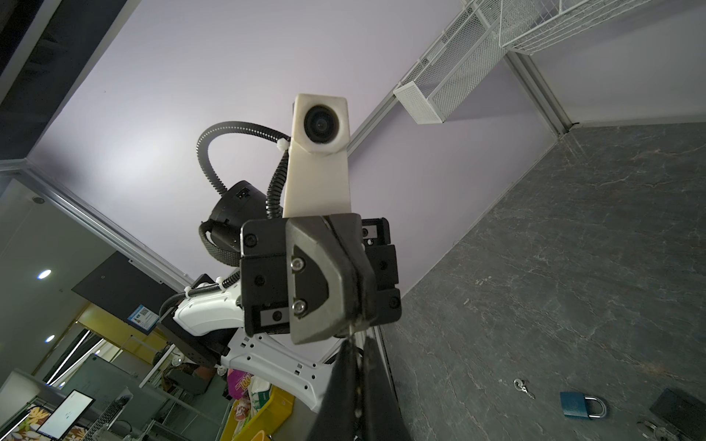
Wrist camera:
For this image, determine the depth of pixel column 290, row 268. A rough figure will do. About 14 centimetres
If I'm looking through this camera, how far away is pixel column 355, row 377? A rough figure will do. About 7 centimetres
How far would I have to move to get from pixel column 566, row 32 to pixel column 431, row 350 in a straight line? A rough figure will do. About 56 centimetres
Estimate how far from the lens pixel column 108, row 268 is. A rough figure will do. About 74 centimetres
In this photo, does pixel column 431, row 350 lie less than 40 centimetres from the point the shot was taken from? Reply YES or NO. NO
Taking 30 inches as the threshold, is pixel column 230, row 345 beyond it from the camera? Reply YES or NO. NO
